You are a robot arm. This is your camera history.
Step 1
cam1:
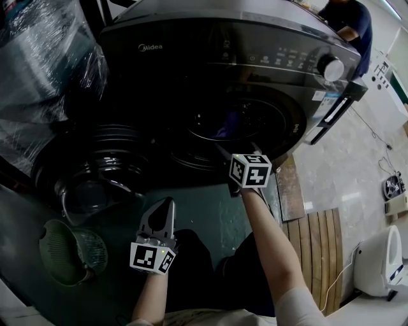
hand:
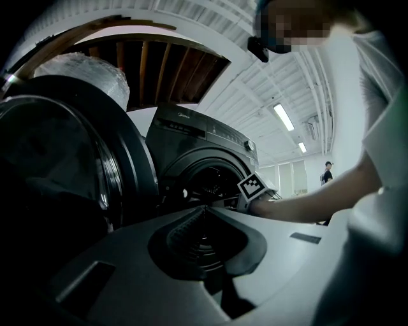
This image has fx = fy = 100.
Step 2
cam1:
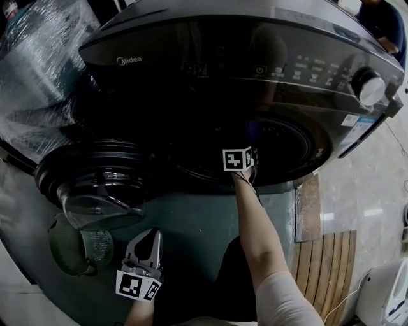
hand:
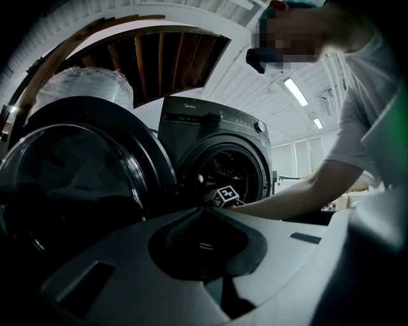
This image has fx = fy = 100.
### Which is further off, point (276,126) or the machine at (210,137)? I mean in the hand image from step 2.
The farther one is point (276,126).

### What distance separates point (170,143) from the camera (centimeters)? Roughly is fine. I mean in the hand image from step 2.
Approximately 31 cm.

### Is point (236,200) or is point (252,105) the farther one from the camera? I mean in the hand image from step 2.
Point (252,105) is the more distant one.

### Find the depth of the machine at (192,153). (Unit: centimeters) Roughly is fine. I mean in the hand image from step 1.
Looks like 33 cm.

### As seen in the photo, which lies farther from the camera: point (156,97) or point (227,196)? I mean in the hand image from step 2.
That's point (156,97).

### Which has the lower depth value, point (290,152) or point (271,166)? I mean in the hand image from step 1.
Point (290,152) is closer to the camera.

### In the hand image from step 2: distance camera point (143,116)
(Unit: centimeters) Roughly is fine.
The depth is 150 cm.

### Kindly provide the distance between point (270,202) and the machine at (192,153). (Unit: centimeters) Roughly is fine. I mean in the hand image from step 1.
Close to 27 cm.

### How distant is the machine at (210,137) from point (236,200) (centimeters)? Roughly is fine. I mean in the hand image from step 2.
I'd say 26 cm.

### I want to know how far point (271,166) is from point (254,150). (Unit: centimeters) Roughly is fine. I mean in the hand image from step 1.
Straight line: 645 cm.

